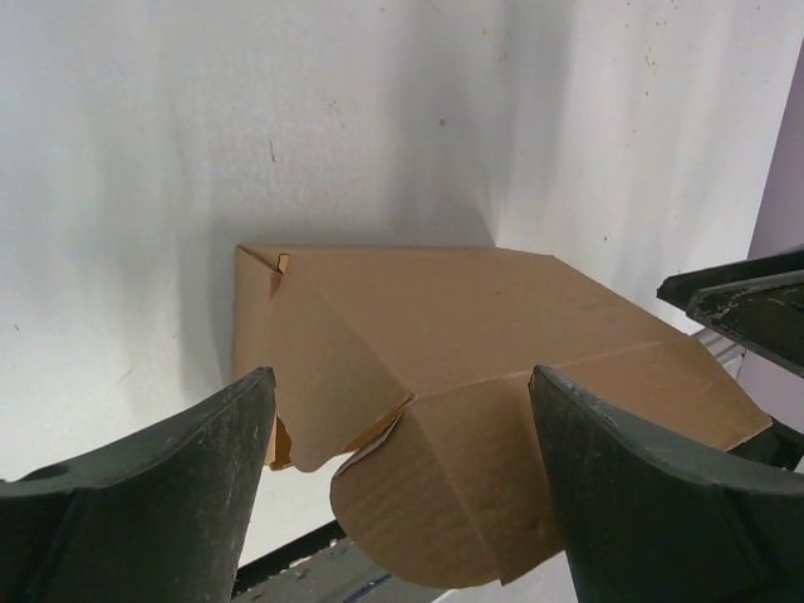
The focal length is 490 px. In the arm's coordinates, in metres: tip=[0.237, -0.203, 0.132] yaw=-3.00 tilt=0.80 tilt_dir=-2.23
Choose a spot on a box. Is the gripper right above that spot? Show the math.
Box: at (403, 352)
Where the gripper would land: (398, 369)
Gap right in the image ≈ 0.003 m
Gap up in the image ≈ 0.005 m
Image right, in the arm's axes = (cos(yaw), sin(yaw)) = (cos(-3.00), sin(-3.00)) = (-0.990, -0.141)
Image up, in the arm's axes = (-sin(yaw), cos(yaw)) = (0.141, -0.990)
Move = gap right · image right + gap up · image up = 0.003 · (-0.990, -0.141) + 0.005 · (0.141, -0.990) = (-0.002, -0.005) m
Target = tip + move = (0.237, -0.203) + (-0.002, -0.005) = (0.235, -0.208) m
Length of the move = √((-0.002)² + (-0.005)²) = 0.005 m
Lined up (within 0.02 m)? 0.005 < 0.02, so yes
